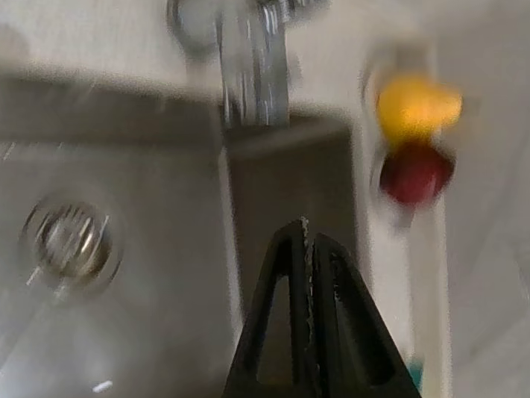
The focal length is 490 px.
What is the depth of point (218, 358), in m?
0.717
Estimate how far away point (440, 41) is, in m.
0.627
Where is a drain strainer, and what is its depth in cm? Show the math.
Position in the image: (68, 237)
Edges: (64, 198), (77, 292)
Span in the image = sqrt((77 - 64)**2 + (292 - 198)**2) = 95 px
Actual span ~ 10.5 cm
Distance from the camera = focal length * actual span / span in the image = 490 * 10.5 / 95 = 54.2 cm
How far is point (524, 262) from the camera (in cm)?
59.8
